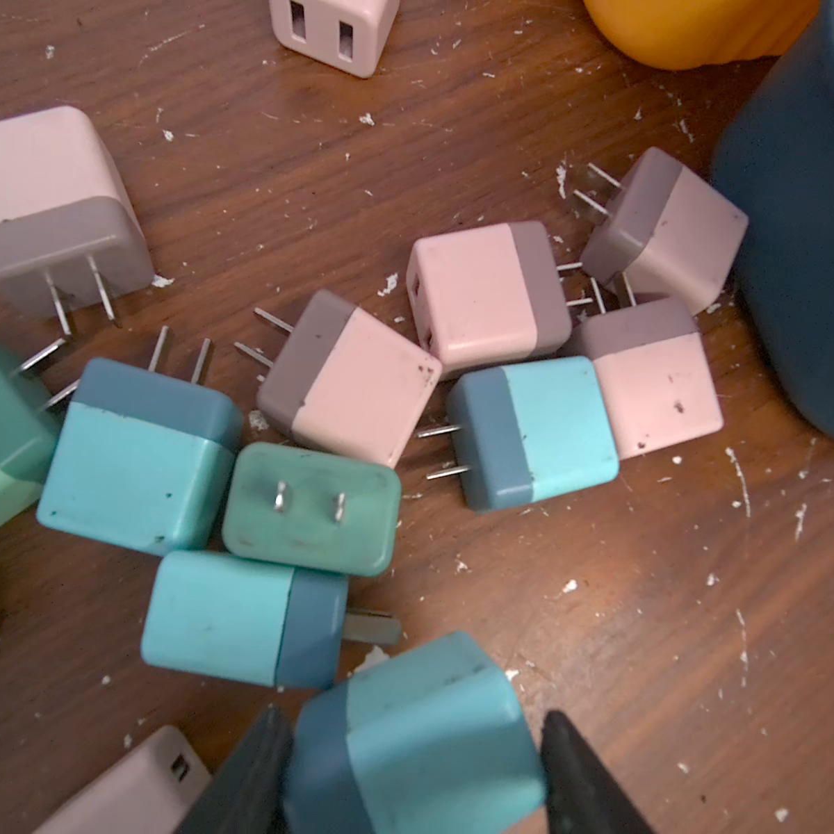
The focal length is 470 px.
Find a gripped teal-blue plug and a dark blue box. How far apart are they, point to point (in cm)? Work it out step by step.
Gripped teal-blue plug: at (427, 751), depth ≈ 7.7 cm
Dark blue box: at (807, 290), depth ≈ 16.2 cm
Difference in the image plane ≈ 16.8 cm
Depth difference = 16.2 - 7.7 = 8.5 cm
Distance = sqrt(difference in the image plane^2 + depth difference^2) = sqrt(16.8^2 + 8.5^2) = 18.8 cm
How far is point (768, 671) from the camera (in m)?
0.17
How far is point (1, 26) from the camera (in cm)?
16.5
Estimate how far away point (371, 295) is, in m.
0.17
